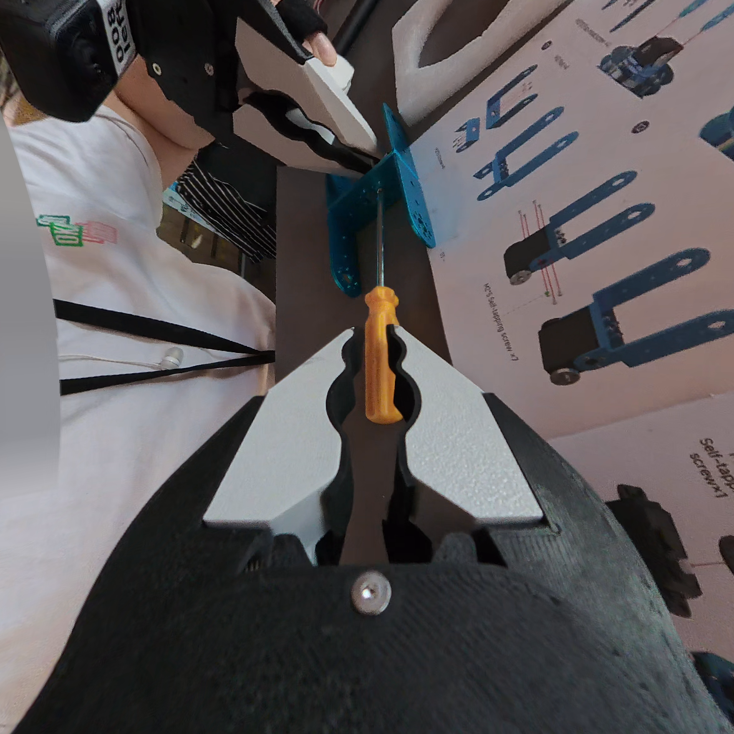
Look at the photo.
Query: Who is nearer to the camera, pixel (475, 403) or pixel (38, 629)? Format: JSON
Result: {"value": "pixel (475, 403)"}
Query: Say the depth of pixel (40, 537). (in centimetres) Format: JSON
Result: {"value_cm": 19.0}
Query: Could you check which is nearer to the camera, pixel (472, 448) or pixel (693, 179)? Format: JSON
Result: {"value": "pixel (472, 448)"}
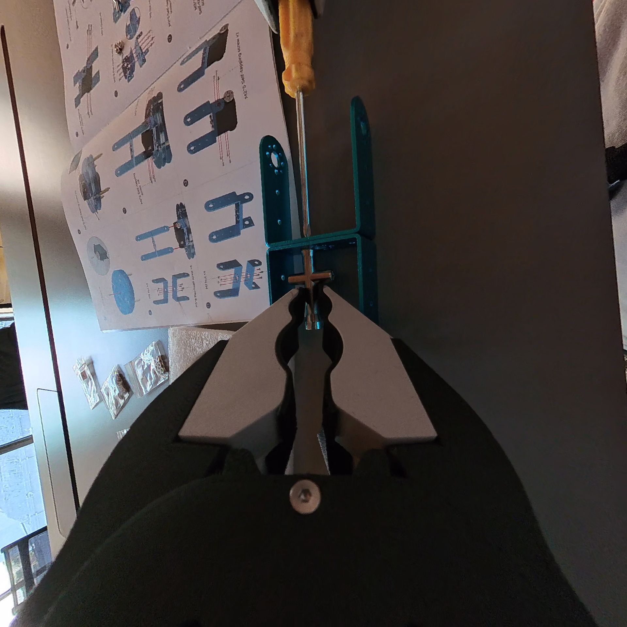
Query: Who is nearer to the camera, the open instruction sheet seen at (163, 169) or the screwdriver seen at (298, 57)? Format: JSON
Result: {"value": "screwdriver"}
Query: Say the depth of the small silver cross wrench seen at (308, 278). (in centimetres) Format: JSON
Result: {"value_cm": 14.6}
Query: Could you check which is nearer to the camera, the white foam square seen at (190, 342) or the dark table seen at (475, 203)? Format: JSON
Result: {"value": "dark table"}
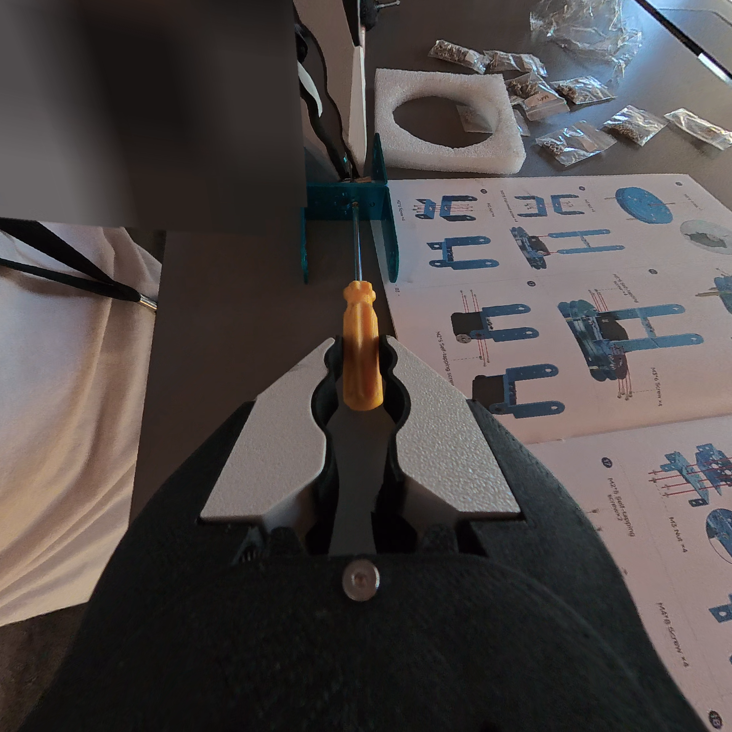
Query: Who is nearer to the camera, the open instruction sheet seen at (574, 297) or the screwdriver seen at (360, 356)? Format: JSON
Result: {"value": "screwdriver"}
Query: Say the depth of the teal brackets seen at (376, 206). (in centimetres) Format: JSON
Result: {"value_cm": 20.7}
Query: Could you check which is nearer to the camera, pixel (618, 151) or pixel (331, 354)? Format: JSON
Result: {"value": "pixel (331, 354)"}
